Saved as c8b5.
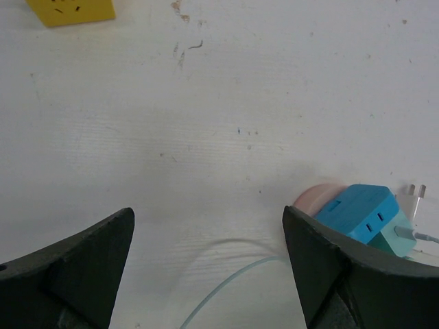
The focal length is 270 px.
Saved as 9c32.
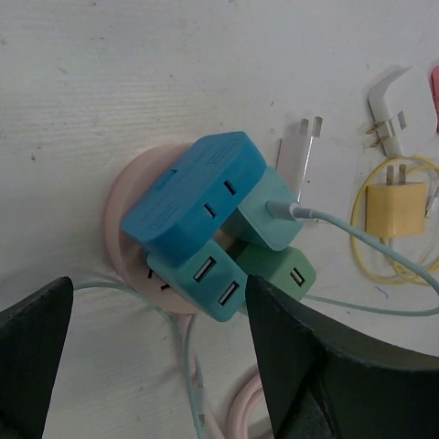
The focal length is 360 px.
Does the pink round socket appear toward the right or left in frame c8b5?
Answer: right
